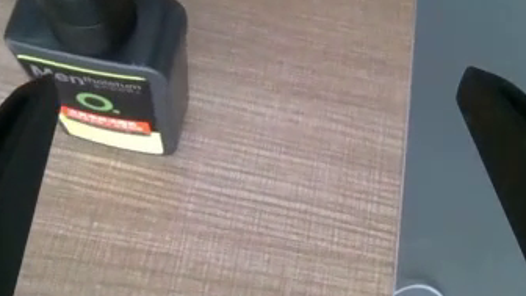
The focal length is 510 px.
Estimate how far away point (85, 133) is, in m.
0.27
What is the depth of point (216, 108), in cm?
29.1
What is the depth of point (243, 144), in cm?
28.5
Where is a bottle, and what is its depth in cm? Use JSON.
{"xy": [97, 28], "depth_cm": 17.0}
